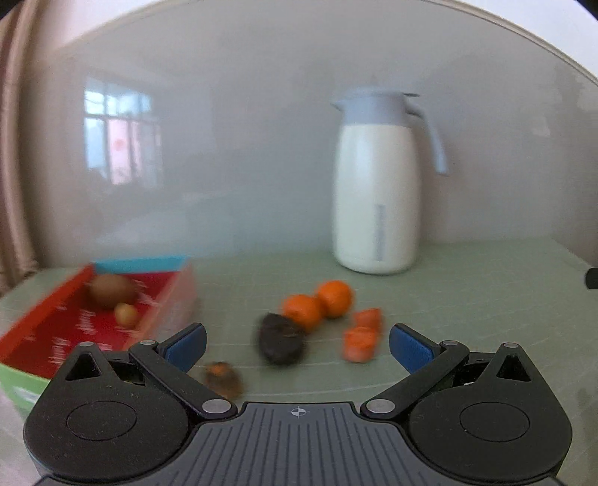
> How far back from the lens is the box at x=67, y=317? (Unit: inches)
10.0 inches
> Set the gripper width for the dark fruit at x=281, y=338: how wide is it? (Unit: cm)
4.1 centimeters
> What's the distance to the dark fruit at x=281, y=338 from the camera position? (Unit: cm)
23.1 centimeters
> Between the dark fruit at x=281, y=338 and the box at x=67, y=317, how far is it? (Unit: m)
0.273 meters
